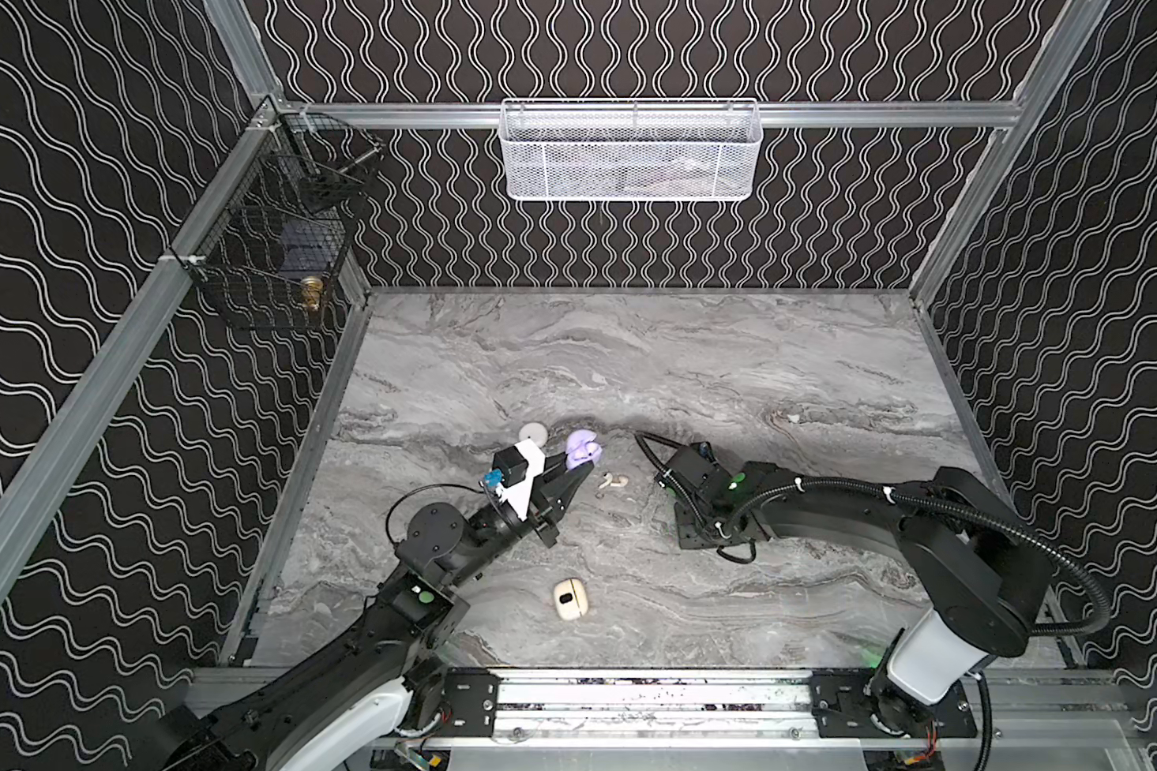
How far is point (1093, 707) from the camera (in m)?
0.767
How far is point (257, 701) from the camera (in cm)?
47.9
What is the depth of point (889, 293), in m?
1.239
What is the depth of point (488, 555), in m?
0.657
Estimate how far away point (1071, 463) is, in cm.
85.7
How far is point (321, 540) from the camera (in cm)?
89.9
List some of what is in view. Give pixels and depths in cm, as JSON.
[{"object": "white wire mesh basket", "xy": [610, 151], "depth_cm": 103.9}, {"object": "small brass object", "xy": [309, 285], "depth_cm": 83.7}, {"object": "black wire basket", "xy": [276, 233], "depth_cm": 96.2}, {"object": "aluminium base rail", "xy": [539, 709], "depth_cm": 77.0}]
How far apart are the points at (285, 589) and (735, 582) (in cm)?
65.5
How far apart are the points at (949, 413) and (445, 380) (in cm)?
91.4
